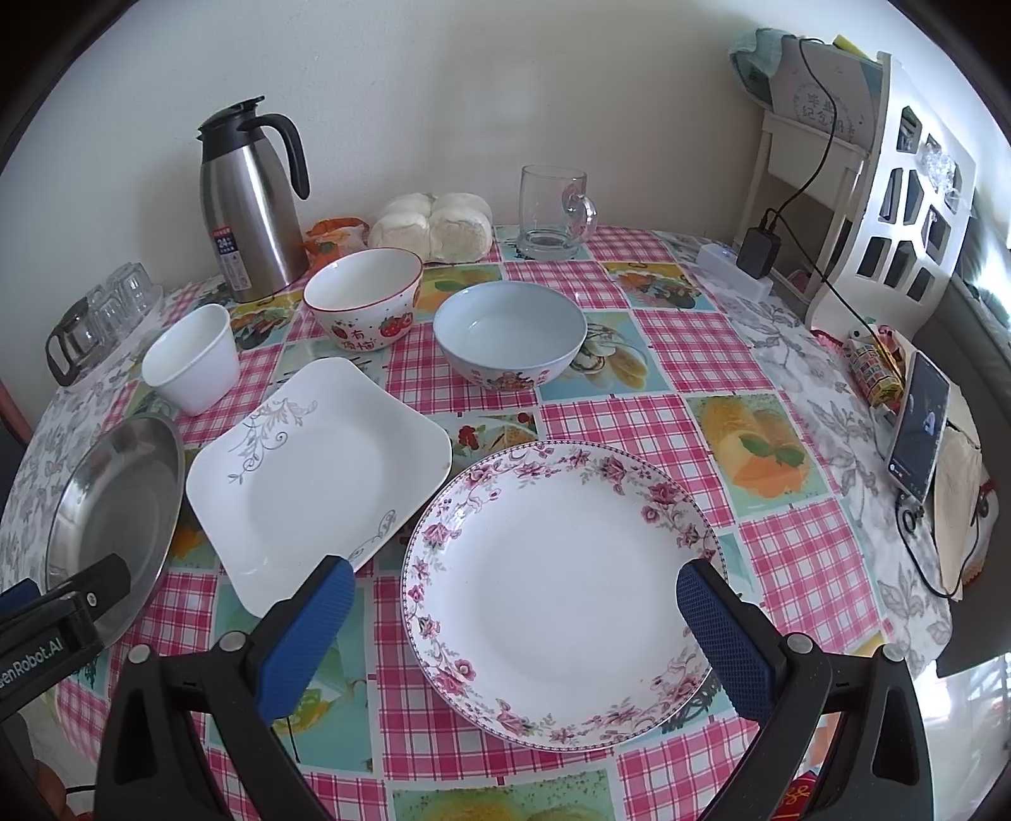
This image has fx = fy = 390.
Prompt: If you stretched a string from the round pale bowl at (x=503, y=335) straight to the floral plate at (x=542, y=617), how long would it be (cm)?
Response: 21.7 cm

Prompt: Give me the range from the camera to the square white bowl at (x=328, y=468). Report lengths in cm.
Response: 25.6 cm

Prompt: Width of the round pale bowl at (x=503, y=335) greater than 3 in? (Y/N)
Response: Y

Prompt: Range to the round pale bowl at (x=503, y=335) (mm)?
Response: 311 mm

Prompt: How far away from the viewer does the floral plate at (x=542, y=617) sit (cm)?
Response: 20.4 cm

